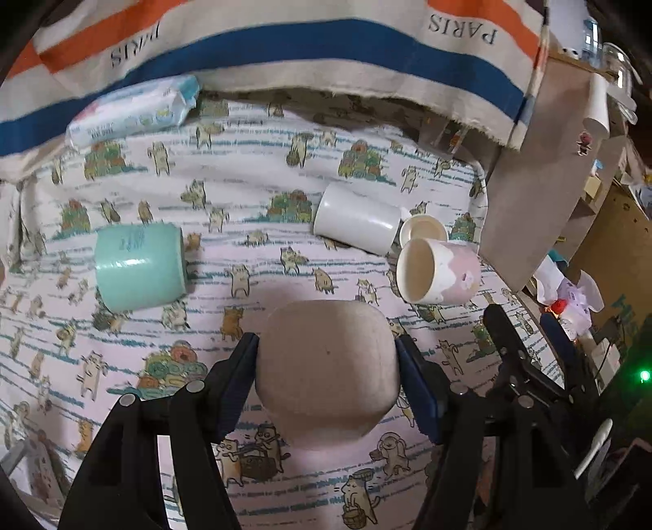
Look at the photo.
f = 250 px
The camera sees the beige cup at (326, 371) at a depth of 8.6 cm.
Judging by eye, the mint cup at (139, 267) is 18.1 cm from the camera.
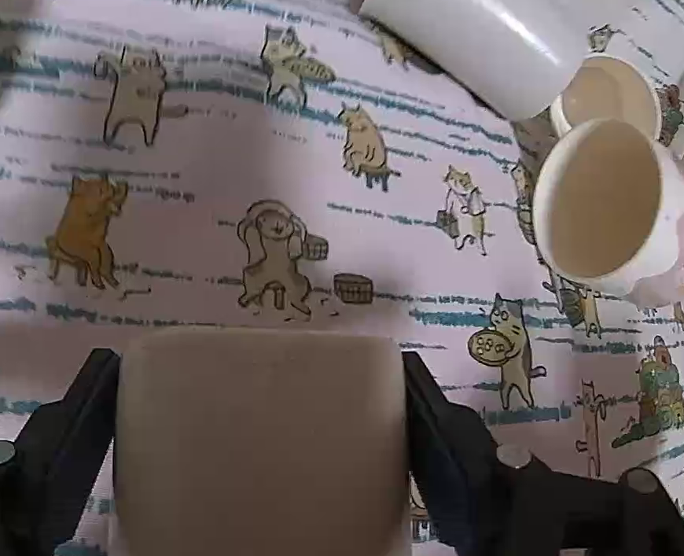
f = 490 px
The camera sees the beige cup at (261, 493) at a depth of 8.3 cm.
Judging by eye, the point at (350, 249) is 19.1 cm from the camera.
